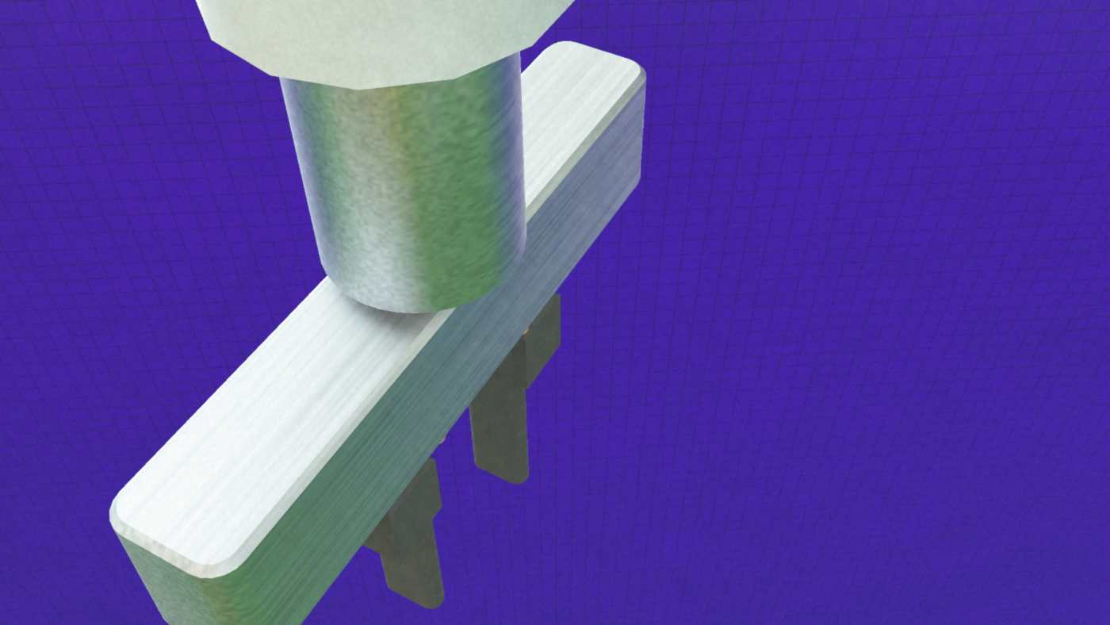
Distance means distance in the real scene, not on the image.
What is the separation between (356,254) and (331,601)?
681mm

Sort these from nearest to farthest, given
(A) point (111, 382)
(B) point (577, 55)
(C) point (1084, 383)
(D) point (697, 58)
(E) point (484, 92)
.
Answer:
1. (E) point (484, 92)
2. (B) point (577, 55)
3. (D) point (697, 58)
4. (A) point (111, 382)
5. (C) point (1084, 383)

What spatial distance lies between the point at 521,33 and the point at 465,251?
0.048 metres

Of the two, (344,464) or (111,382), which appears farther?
(111,382)

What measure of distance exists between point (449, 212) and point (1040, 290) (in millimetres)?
502

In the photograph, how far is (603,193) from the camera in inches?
10.33

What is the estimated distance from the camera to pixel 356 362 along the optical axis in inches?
7.95

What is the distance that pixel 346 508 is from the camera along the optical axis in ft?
0.664

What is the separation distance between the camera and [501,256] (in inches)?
8.11

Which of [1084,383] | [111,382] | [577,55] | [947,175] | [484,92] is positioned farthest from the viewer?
[1084,383]

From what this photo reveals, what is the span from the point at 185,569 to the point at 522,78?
0.134m

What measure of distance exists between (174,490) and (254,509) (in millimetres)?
14

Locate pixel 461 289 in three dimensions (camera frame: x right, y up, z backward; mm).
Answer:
(-17, 4, -204)

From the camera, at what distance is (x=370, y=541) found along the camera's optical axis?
0.240m

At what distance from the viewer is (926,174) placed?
1.768 feet

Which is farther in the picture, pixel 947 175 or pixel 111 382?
pixel 111 382

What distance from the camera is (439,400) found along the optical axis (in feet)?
0.727

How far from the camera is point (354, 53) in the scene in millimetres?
153

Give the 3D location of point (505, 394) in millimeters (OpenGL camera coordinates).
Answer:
(-12, -20, -277)

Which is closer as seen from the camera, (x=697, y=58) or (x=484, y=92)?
(x=484, y=92)

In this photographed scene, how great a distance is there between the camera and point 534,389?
64.9cm

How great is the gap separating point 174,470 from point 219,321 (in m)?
0.420

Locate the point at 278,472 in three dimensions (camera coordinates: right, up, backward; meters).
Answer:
(-0.045, -0.026, -0.186)
